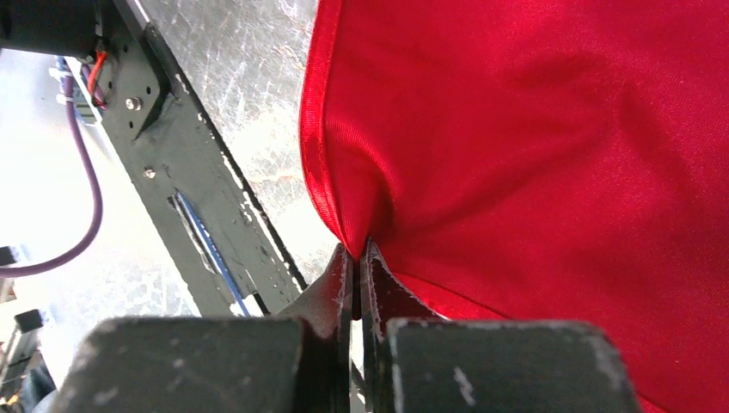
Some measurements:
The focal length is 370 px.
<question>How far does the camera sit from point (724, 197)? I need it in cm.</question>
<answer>12.4 cm</answer>
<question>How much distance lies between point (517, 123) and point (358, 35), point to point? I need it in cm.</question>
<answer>8.1 cm</answer>
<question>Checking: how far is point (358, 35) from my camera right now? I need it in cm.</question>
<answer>17.1 cm</answer>
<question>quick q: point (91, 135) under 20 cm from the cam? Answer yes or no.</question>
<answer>No</answer>
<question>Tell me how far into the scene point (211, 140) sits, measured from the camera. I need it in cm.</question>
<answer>25.9 cm</answer>
